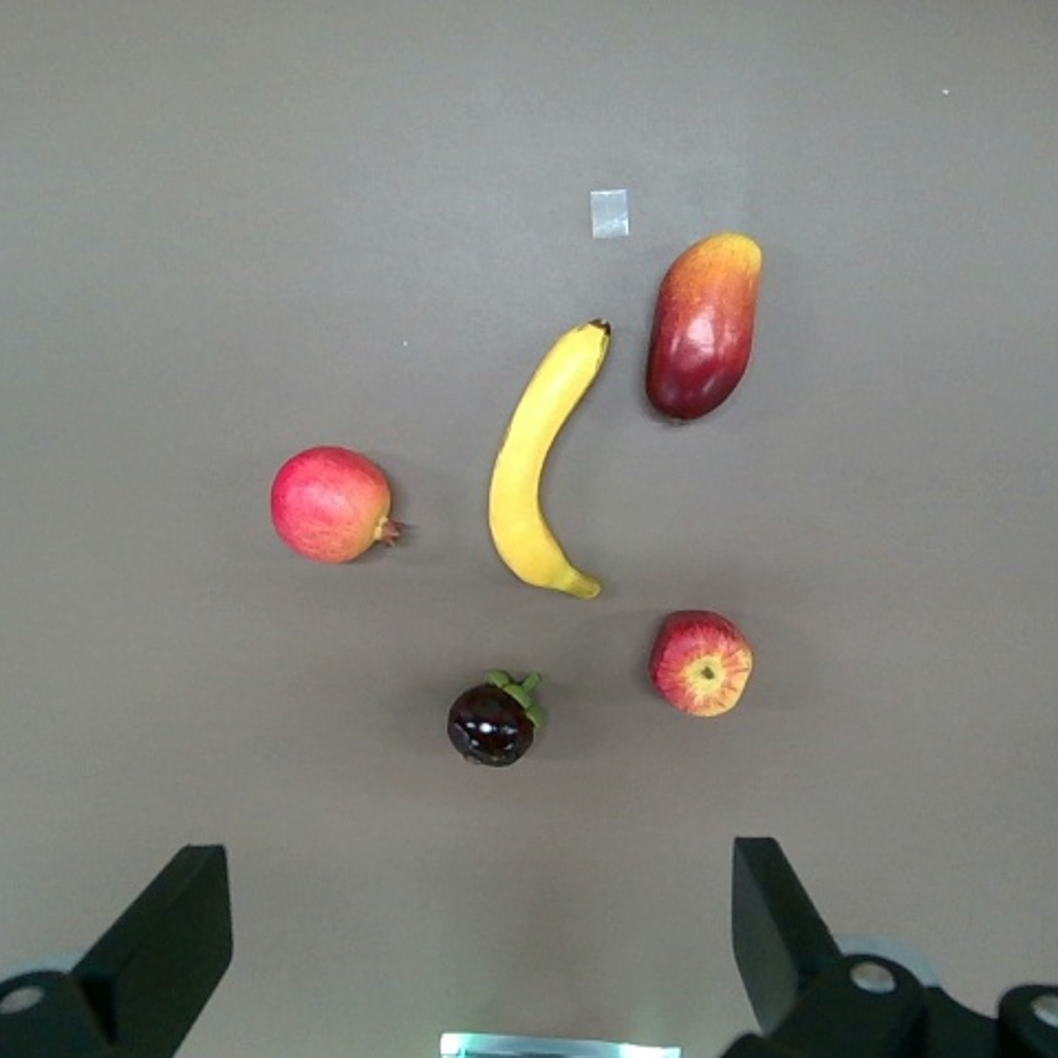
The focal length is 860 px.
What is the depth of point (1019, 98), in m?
0.544
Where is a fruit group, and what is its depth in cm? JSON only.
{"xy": [702, 325], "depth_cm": 52.6}
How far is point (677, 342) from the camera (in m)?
0.531
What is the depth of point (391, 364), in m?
0.589
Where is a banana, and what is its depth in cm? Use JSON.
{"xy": [525, 541], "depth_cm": 57.8}
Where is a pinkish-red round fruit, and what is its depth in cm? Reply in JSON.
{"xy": [329, 497], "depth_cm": 54.5}
